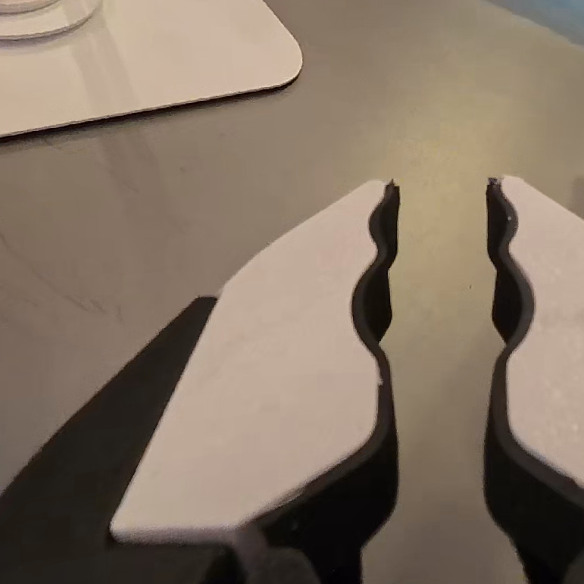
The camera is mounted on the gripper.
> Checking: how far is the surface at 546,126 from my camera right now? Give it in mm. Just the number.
329
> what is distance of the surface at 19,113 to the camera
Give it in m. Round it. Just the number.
0.24
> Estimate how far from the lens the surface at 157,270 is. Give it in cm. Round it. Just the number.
22
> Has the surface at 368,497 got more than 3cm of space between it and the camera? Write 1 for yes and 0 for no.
1
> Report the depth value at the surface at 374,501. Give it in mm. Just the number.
75
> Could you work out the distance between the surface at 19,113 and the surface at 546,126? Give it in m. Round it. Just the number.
0.26
